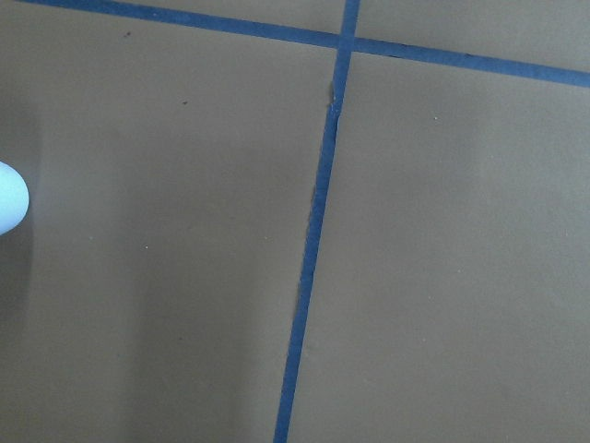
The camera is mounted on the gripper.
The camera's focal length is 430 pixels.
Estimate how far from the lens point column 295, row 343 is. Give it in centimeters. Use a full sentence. The camera is separated from point column 295, row 343 by 32.5 centimeters.
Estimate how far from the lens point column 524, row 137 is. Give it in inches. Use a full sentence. Point column 524, row 137 is at a depth of 12.2 inches.
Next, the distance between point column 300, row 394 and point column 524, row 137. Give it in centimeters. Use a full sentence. Point column 300, row 394 and point column 524, row 137 are 25.3 centimeters apart.
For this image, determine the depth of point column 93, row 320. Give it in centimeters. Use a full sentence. The z-distance from the camera to point column 93, row 320 is 33.0 centimeters.
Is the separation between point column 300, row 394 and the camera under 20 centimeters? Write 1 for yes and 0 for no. 0
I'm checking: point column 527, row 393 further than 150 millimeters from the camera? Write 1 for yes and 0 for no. 1
